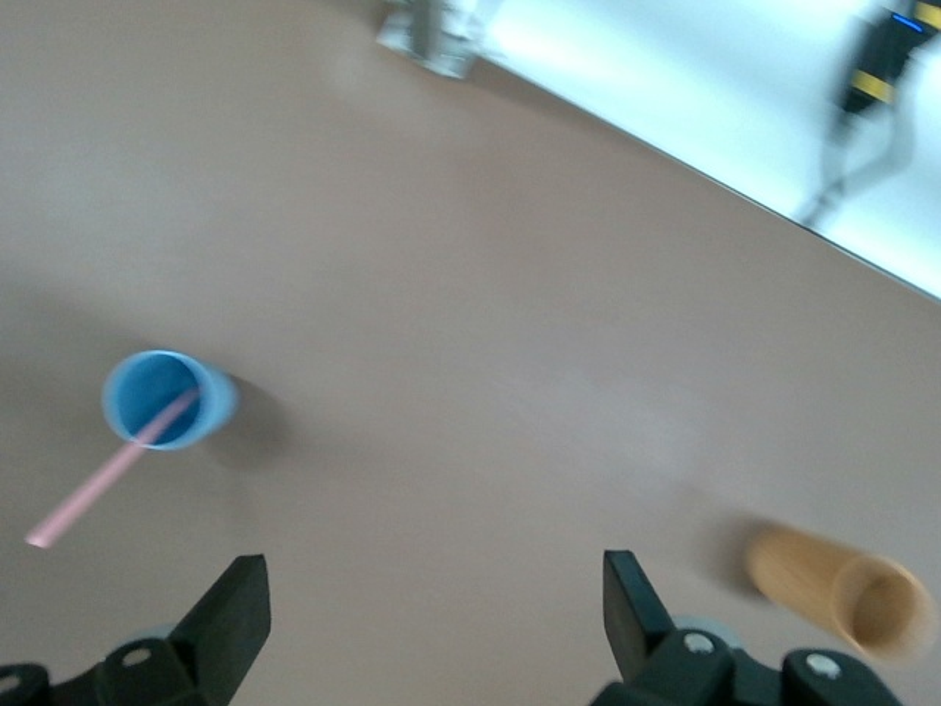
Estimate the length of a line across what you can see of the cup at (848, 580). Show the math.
Real size ~ 7.8 cm
Opposite edges: (821, 627), (865, 552)
Apparent size = sqrt((865 - 821)**2 + (627 - 552)**2) = 87 px
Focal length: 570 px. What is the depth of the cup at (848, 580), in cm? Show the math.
Depth = focal length * real size / apparent size = 570 * 7.8 / 87 = 51.1 cm
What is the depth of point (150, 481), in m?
0.538
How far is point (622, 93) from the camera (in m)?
0.598
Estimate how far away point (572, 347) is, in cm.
58.8
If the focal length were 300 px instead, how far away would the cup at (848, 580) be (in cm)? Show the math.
Depth = focal length * real size / apparent size = 300 * 7.8 / 87 = 26.9 cm
